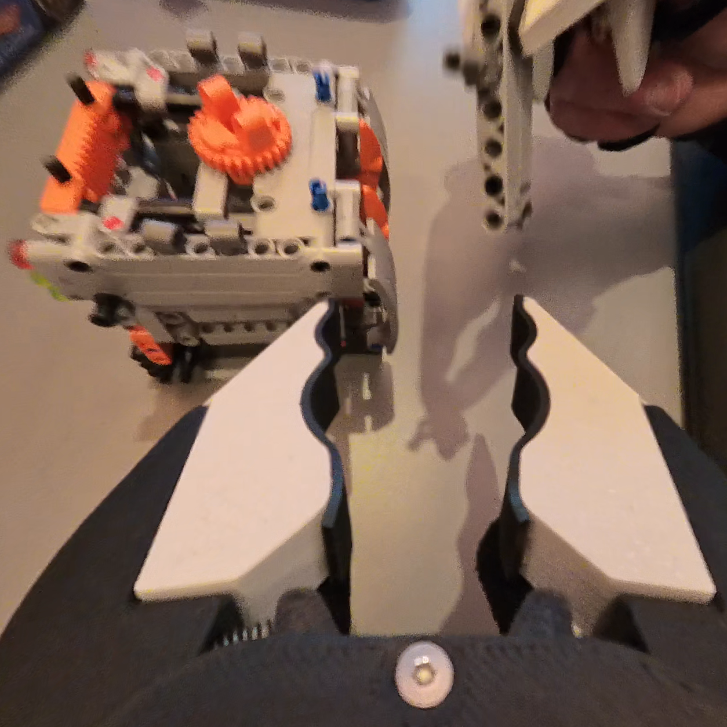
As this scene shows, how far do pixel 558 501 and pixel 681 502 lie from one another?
1.9 cm

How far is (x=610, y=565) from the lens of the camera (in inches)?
2.36

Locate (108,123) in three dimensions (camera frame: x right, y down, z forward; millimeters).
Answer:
(-81, -79, 163)

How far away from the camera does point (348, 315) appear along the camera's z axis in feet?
0.56

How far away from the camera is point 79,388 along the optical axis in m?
0.23

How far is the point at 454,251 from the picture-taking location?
0.26 metres

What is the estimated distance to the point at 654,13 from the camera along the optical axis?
0.14 meters

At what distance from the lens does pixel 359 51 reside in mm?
323

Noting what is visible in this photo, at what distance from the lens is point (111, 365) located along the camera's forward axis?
0.23 metres

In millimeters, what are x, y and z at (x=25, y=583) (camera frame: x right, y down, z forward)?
(-120, 80, 193)

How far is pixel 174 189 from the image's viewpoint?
0.19m

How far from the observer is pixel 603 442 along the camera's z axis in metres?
0.08

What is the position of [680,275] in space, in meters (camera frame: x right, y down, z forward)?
(0.184, -0.051, 0.243)
